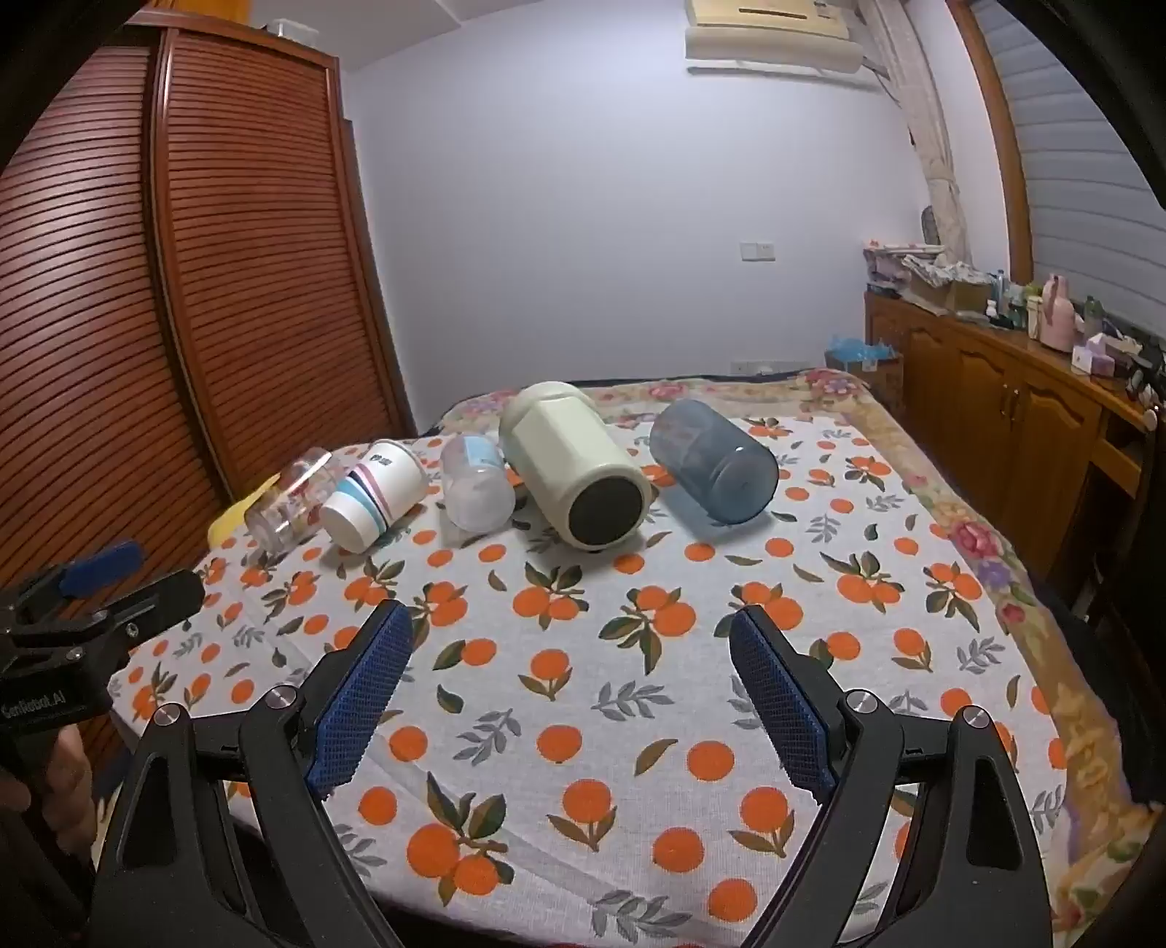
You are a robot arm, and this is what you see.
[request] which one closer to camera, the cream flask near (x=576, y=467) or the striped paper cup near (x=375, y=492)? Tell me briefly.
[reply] I'd say the cream flask.
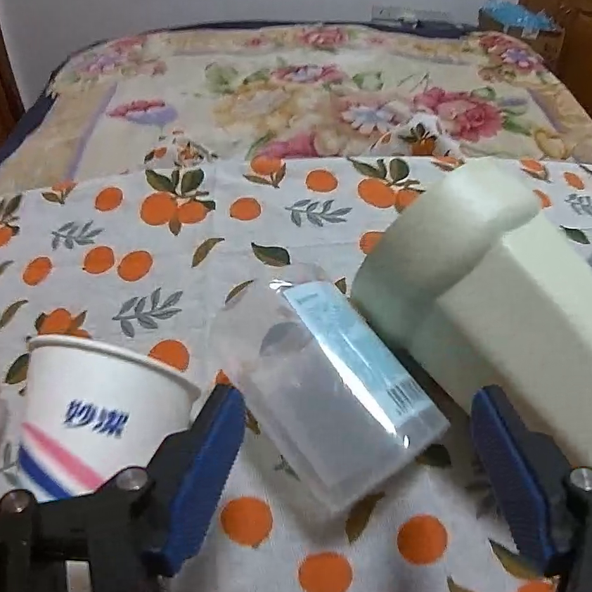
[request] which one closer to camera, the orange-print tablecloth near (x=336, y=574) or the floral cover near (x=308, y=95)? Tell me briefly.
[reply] I'd say the orange-print tablecloth.
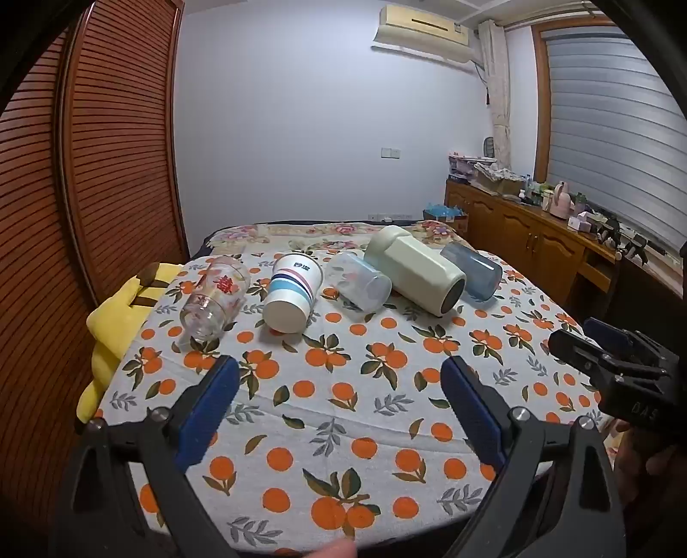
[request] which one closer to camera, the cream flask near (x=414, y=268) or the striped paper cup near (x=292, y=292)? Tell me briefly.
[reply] I'd say the striped paper cup.
